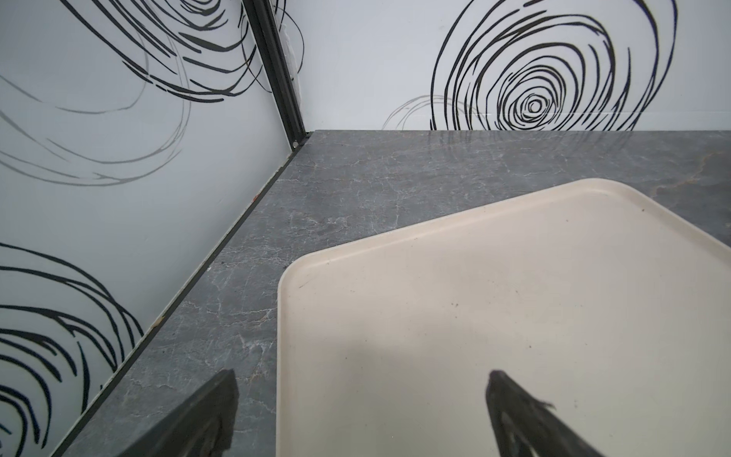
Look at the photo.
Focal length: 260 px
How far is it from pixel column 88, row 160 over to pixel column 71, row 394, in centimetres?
20.8 centimetres
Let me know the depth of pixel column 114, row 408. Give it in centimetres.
20.0 centimetres
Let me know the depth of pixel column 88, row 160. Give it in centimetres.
24.3 centimetres
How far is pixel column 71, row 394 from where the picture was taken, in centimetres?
23.8 centimetres
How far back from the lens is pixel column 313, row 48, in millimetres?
467 millimetres
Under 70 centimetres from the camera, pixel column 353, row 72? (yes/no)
yes
